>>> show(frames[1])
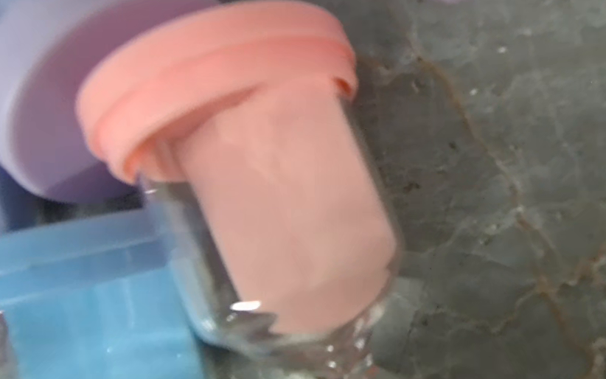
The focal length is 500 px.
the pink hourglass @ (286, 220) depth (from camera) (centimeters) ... 7.8
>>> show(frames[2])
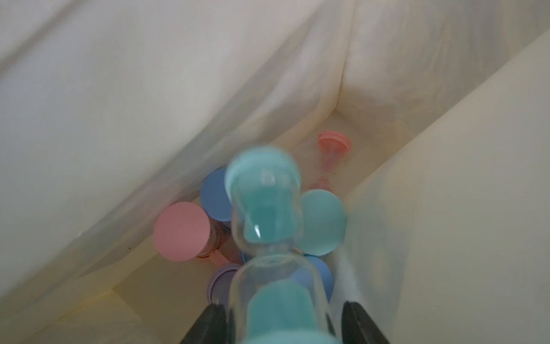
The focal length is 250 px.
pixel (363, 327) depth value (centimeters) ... 7.7
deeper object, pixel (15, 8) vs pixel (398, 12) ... pixel (398, 12)
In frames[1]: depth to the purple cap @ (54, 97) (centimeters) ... 9.1
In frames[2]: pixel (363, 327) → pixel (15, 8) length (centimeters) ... 10.8
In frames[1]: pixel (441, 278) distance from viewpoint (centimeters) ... 9.7
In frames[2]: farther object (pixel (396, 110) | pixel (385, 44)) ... pixel (396, 110)
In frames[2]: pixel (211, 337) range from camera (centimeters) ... 7.9
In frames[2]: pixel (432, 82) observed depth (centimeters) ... 18.9
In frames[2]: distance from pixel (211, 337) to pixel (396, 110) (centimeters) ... 24.2
